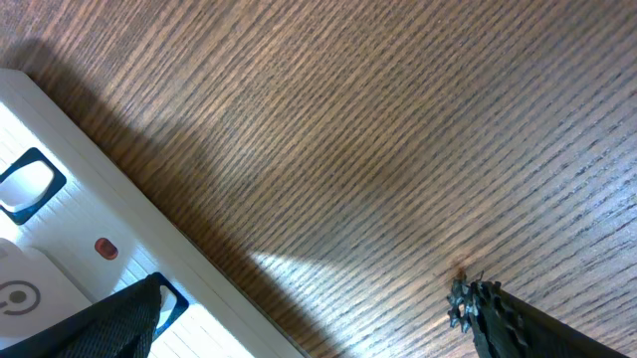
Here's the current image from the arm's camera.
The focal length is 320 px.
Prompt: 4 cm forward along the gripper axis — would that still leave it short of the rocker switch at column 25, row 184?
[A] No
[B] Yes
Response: A

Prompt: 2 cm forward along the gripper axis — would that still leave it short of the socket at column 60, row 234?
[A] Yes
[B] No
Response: B

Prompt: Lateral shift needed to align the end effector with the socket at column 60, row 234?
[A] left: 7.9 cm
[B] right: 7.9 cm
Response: A

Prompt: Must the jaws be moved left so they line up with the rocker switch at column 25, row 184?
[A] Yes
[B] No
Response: A

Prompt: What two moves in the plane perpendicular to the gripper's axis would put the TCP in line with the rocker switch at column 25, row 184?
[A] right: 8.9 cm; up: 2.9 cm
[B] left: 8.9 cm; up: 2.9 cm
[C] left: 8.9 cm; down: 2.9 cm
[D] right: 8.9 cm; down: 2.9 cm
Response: B

